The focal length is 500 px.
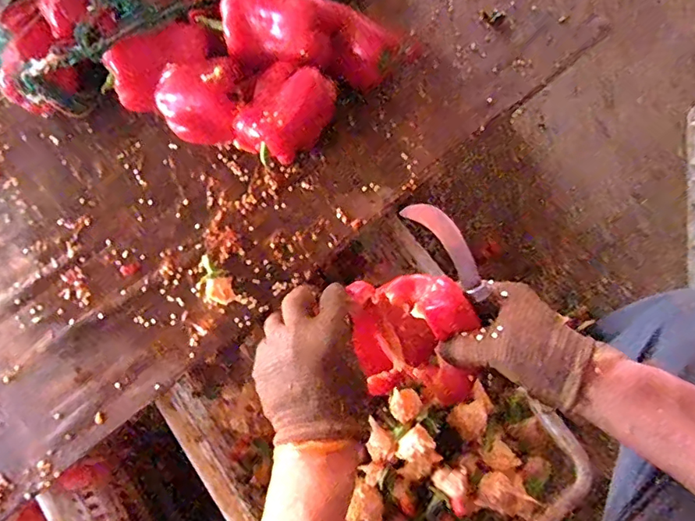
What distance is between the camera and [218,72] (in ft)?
1.776

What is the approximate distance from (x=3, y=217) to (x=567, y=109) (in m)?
1.009

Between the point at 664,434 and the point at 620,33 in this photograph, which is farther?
the point at 620,33

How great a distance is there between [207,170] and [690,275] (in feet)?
2.851

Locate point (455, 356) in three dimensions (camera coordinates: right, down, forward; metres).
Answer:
(0.089, 0.078, 0.410)

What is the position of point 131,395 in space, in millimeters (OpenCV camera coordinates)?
(-230, 143, 534)

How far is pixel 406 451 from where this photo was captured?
550mm

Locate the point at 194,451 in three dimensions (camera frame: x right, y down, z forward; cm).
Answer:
(-17.4, 21.7, 57.1)

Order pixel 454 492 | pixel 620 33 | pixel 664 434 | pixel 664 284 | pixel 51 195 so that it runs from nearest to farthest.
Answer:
pixel 664 434 < pixel 454 492 < pixel 51 195 < pixel 664 284 < pixel 620 33

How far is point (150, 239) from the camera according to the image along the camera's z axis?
0.574m

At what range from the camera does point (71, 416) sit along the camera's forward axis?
20.70 inches

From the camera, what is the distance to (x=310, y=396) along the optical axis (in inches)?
15.15

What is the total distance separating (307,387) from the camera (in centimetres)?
38.6

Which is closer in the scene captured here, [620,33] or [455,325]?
[455,325]

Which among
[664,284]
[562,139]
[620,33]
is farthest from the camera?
[620,33]

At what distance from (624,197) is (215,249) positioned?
2.750 feet

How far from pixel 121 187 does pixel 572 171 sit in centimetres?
86.3

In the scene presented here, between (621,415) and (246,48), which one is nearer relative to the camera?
(621,415)

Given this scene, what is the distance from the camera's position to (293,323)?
1.346ft

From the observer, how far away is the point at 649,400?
37.1cm

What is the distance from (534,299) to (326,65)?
347mm

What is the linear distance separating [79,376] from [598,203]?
3.111 feet

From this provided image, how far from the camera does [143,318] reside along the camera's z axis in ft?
1.804
